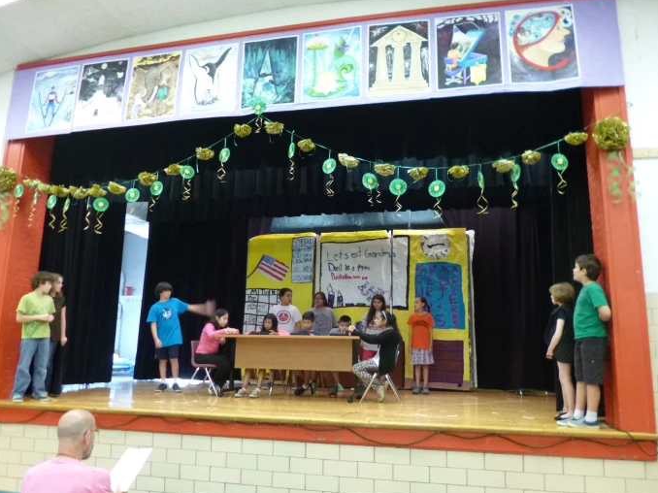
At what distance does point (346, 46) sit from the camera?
477 cm

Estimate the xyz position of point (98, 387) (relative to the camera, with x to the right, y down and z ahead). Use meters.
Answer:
(-3.30, 2.02, 7.26)

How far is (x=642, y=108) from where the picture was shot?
13.5 ft

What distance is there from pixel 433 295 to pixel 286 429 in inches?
157

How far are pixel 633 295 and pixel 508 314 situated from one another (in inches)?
155

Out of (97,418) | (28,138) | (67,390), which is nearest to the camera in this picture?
(97,418)

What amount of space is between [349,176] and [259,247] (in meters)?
3.26

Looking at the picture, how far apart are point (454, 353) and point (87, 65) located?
599 cm

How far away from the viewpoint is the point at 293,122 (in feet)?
18.3

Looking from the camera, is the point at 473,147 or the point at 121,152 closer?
the point at 473,147

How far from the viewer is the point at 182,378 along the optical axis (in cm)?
891

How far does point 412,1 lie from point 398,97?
39.3 inches

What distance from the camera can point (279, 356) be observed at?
5.75m

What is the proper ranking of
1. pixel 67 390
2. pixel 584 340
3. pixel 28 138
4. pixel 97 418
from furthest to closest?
pixel 67 390 > pixel 28 138 > pixel 97 418 > pixel 584 340

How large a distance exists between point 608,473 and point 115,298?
694 cm

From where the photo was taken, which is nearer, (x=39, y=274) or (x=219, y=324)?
(x=39, y=274)

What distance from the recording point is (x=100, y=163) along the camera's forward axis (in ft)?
20.7

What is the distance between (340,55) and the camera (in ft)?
15.6

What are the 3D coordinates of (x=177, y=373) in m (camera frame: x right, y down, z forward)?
(-1.92, 1.60, 6.39)

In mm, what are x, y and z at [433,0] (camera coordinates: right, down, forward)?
(981, -2311, 4698)

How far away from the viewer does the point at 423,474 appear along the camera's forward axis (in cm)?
384

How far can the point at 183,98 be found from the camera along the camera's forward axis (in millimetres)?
5092
